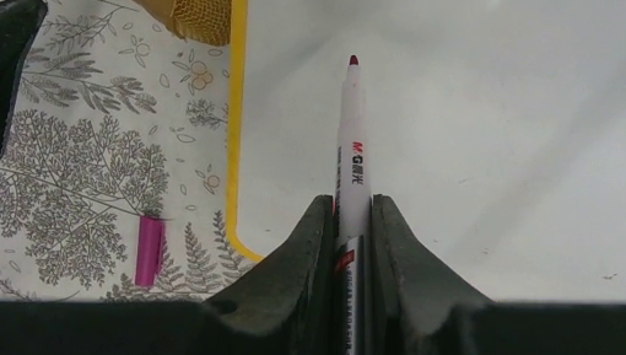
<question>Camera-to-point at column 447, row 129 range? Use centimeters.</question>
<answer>22.5</answer>
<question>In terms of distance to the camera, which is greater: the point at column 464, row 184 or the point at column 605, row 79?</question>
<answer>point at column 464, row 184</answer>
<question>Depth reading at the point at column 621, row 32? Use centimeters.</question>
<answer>17.9</answer>
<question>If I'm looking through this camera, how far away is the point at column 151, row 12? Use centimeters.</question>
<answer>30.9</answer>
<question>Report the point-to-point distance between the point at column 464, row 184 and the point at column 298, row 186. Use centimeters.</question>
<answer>8.1</answer>
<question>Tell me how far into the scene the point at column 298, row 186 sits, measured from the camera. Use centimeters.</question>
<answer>26.7</answer>
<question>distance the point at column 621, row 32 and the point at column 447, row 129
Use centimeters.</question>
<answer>7.7</answer>
